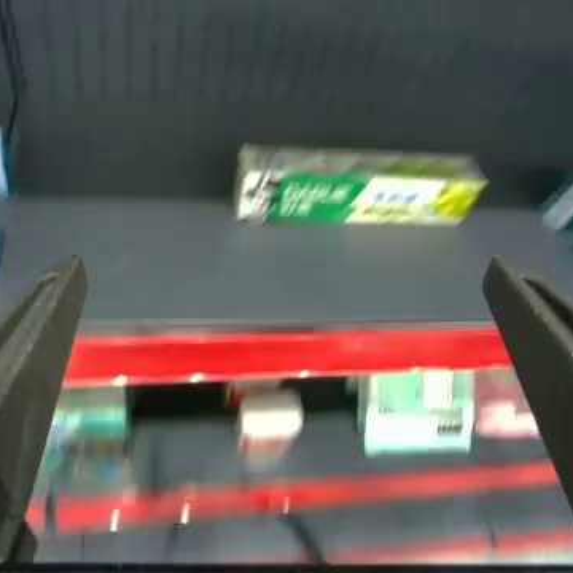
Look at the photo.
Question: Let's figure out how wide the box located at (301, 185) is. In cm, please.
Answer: approximately 6.1 cm

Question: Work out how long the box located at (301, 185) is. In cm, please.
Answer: approximately 22.4 cm

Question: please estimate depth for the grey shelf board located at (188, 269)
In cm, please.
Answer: approximately 41.4 cm

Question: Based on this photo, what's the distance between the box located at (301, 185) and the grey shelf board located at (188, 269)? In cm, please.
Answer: approximately 11.8 cm

